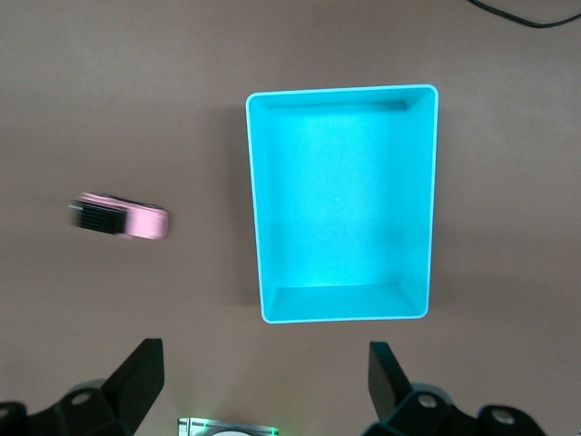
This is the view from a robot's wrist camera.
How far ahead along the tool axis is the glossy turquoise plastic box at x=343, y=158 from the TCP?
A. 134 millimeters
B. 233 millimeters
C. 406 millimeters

C.

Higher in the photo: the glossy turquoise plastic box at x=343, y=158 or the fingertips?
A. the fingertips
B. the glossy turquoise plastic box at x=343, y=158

B.

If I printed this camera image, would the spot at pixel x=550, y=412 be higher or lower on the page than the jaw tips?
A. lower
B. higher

A.

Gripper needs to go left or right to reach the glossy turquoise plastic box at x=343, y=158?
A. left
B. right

B.

